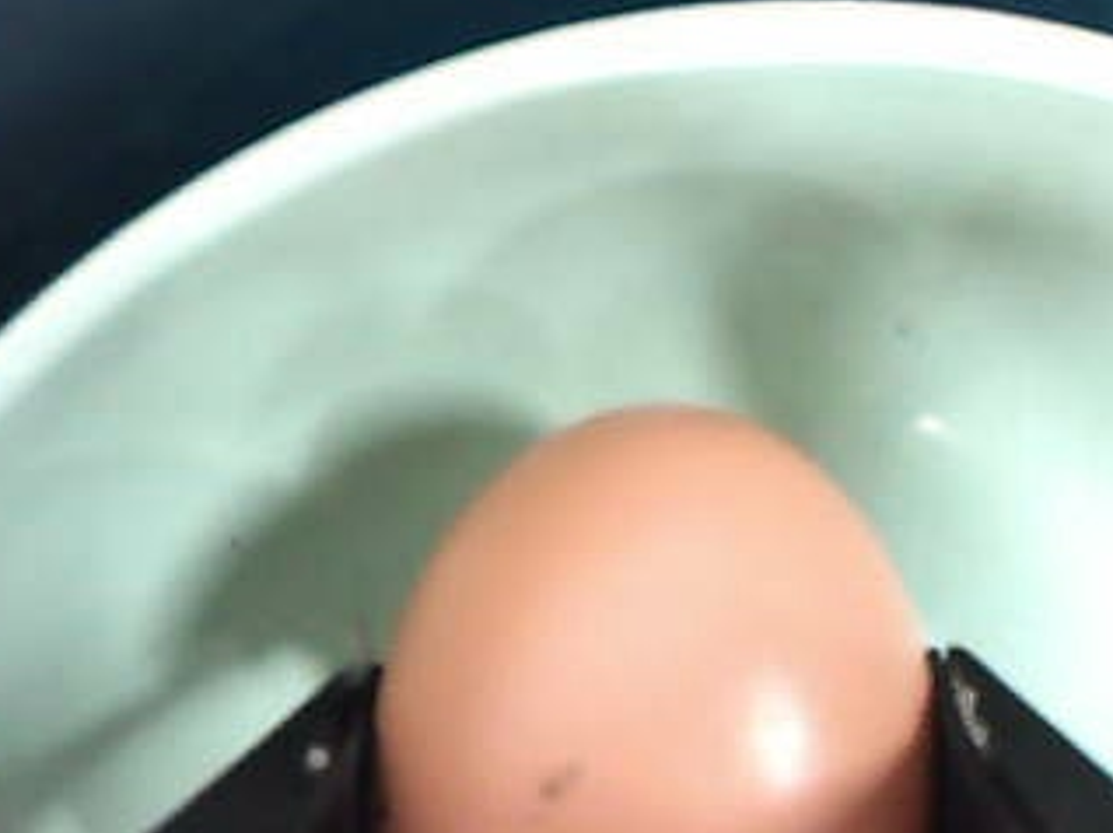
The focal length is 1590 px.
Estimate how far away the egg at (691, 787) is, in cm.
11.2
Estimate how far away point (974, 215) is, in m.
0.122
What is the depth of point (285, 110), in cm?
14.8
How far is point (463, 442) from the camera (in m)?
0.143
